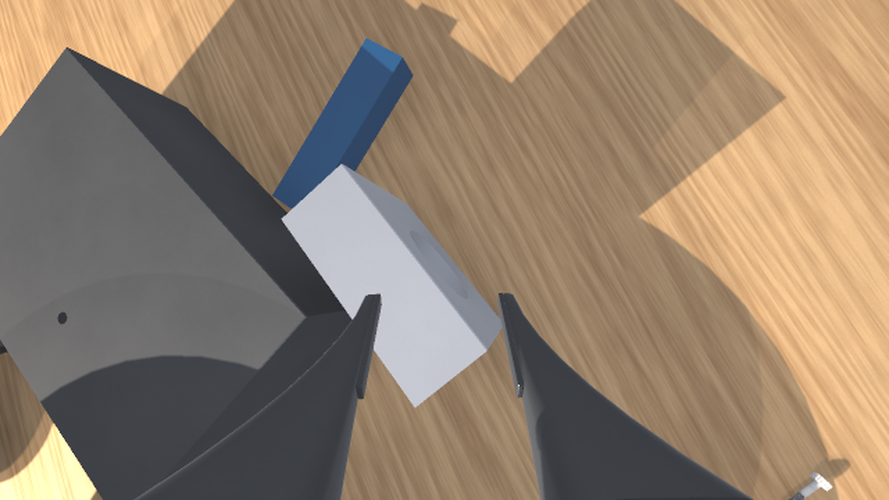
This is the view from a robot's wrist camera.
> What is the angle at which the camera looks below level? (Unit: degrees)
76 deg
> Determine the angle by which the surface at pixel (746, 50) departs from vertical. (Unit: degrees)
90 deg
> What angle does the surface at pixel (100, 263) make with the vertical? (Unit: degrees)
90 deg
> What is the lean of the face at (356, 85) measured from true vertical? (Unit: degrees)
90 deg
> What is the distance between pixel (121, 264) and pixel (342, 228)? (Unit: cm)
12 cm
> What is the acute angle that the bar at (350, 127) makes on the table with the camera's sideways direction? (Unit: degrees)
57 deg
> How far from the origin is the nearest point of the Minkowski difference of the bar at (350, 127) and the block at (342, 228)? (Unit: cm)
3 cm
